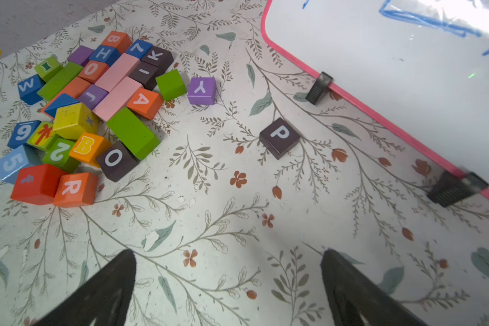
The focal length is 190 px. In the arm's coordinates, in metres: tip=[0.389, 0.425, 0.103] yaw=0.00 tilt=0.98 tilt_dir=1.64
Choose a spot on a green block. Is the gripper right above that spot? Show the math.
Green block: at (140, 140)
Going straight down, the gripper lands at: (238, 265)
Gap right in the picture ≈ -0.104 m
Gap up in the picture ≈ 0.110 m
Picture right, in the arm's axes = (cos(yaw), sin(yaw)) = (cos(0.00), sin(0.00)) = (1.000, 0.000)
Picture up, in the arm's axes = (-sin(yaw), cos(yaw)) = (0.000, 1.000)
Move = gap right * picture right + gap up * picture up = -0.104 * (1.000, 0.000) + 0.110 * (0.000, 1.000) = (-0.104, 0.110) m
New position = tip + move = (0.389, 0.425) + (-0.104, 0.110) = (0.285, 0.535) m
Distance to move = sqrt((-0.104)^2 + 0.110^2) = 0.151 m
Lined up (within 0.02 m)? 0.151 >= 0.02, so no
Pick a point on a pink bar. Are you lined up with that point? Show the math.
Pink bar: at (120, 95)
Going straight down, the gripper lands at: (238, 265)
Gap right in the picture ≈ -0.144 m
Gap up in the picture ≈ 0.172 m
Picture right, in the arm's axes = (cos(yaw), sin(yaw)) = (cos(0.00), sin(0.00)) = (1.000, 0.000)
Picture up, in the arm's axes = (-sin(yaw), cos(yaw)) = (0.000, 1.000)
Move = gap right * picture right + gap up * picture up = -0.144 * (1.000, 0.000) + 0.172 * (0.000, 1.000) = (-0.144, 0.172) m
New position = tip + move = (0.389, 0.425) + (-0.144, 0.172) = (0.245, 0.597) m
Distance to move = sqrt((-0.144)^2 + 0.172^2) = 0.224 m
Lined up (within 0.02 m)? 0.224 >= 0.02, so no
